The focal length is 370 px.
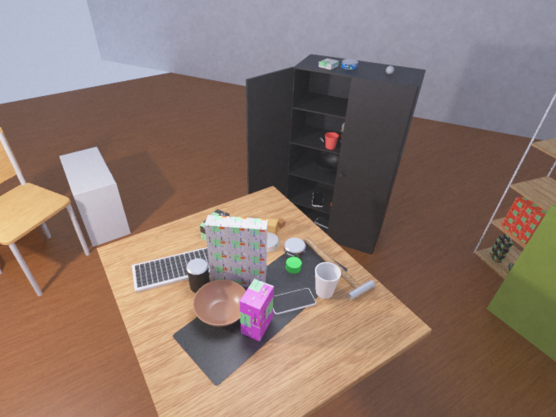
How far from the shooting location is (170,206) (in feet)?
9.430

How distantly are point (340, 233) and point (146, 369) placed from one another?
1708 millimetres

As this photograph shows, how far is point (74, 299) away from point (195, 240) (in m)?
1.156

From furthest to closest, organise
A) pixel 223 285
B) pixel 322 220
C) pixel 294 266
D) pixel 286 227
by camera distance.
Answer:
pixel 322 220 → pixel 286 227 → pixel 294 266 → pixel 223 285

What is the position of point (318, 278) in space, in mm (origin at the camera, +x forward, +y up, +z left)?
(1245, -233, -136)

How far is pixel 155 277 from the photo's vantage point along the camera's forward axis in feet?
4.357

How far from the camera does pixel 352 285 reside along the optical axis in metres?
1.342

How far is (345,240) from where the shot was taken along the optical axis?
8.407 ft

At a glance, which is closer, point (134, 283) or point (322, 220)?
point (134, 283)

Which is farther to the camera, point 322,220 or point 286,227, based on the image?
point 322,220

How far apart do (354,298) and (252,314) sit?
396 millimetres

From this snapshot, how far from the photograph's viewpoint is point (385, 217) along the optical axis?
2866 mm

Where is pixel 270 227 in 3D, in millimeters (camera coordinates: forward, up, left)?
(1519, -80, 29)

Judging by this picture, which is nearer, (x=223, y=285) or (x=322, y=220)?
(x=223, y=285)

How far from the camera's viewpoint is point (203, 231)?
1484 mm

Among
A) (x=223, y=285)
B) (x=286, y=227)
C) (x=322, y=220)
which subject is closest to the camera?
(x=223, y=285)

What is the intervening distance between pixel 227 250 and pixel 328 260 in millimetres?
417

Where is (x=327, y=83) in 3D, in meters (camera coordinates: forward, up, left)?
(2.283, 0.760, -0.299)

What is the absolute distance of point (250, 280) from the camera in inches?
51.37

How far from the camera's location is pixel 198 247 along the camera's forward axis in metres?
1.480

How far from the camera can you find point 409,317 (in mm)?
1267

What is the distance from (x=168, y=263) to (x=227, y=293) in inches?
10.88

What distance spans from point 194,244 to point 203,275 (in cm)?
27.2
